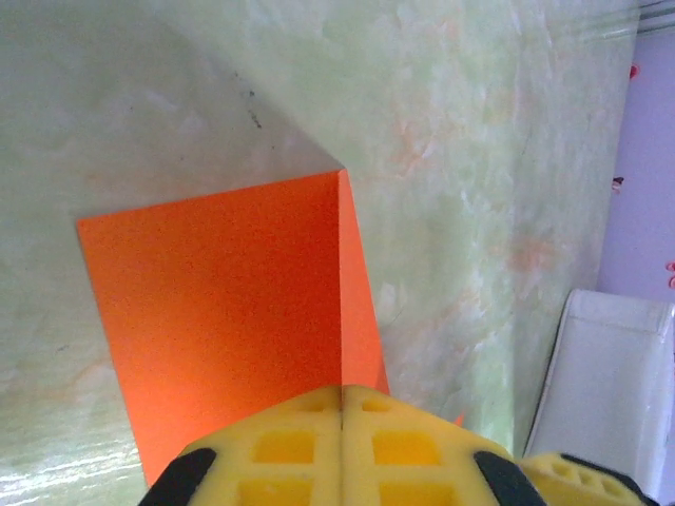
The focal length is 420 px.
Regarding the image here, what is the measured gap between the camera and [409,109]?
194mm

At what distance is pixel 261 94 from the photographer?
0.132 m

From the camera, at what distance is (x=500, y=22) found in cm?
25.5

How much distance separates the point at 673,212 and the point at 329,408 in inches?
27.16

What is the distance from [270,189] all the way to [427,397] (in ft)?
0.543

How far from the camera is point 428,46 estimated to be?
0.654 feet

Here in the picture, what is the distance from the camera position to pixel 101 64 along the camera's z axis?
98mm

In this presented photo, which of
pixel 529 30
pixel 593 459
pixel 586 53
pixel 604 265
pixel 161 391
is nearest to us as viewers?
pixel 161 391

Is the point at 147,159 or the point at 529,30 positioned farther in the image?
the point at 529,30

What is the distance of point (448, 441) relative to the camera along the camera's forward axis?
0.220 feet

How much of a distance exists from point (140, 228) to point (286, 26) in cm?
8.1

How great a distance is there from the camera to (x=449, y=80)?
21.7 centimetres

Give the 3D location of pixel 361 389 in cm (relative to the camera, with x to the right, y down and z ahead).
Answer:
(0.5, 2.9, 8.8)

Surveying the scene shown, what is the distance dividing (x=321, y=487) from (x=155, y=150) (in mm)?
92

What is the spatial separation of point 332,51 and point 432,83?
0.073 metres

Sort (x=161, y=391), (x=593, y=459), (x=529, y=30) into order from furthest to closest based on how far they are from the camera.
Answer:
(x=593, y=459)
(x=529, y=30)
(x=161, y=391)

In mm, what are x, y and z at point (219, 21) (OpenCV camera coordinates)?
(-34, -67, 119)

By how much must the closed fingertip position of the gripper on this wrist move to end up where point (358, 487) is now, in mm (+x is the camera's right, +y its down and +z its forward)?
(2, 2, -39)

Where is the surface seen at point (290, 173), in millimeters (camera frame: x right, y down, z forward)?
(-16, -28, 145)

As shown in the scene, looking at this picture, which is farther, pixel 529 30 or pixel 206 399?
pixel 529 30

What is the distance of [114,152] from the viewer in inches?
4.02

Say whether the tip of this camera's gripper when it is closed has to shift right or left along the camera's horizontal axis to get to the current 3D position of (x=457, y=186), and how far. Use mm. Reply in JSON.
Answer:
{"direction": "right", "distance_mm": 67}

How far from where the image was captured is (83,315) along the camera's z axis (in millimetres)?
101

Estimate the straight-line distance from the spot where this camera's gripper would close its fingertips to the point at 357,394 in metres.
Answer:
0.012

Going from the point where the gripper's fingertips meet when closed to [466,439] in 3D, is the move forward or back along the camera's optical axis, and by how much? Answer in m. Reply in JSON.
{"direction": "back", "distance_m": 0.028}

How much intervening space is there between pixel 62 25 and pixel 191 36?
31 mm

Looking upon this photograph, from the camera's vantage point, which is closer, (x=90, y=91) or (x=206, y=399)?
(x=90, y=91)
